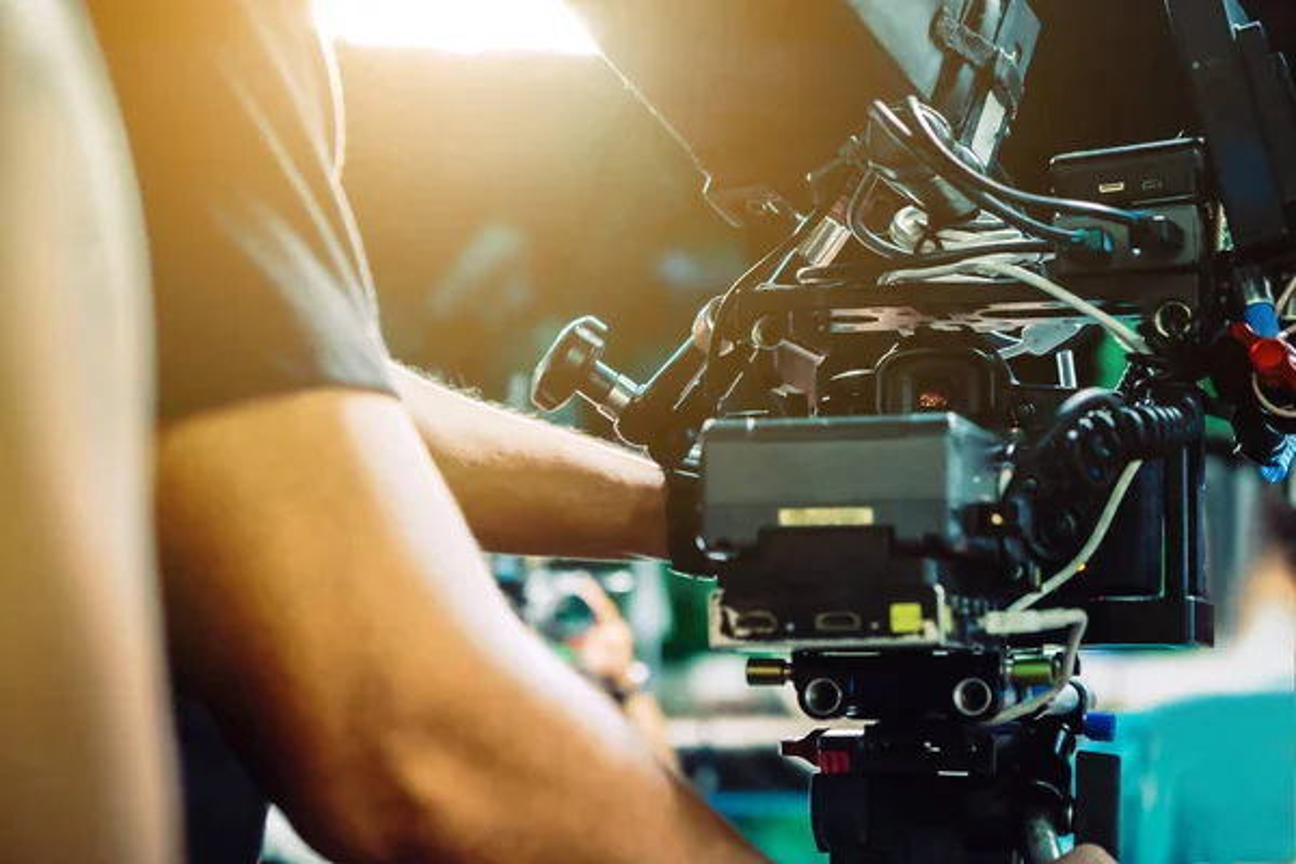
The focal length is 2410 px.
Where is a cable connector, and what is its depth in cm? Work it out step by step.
Location: (1031, 621)
Edge pixels: (981, 623), (1087, 616)
Apparent size = sqrt((1087 - 981)^2 + (623 - 616)^2) = 106 px
Physical size: about 4.3 cm
Depth = focal length * physical size / apparent size = 2410 * 4.3 / 106 = 97.8 cm
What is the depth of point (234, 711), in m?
0.944
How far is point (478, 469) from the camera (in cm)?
126.1
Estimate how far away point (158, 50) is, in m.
0.960
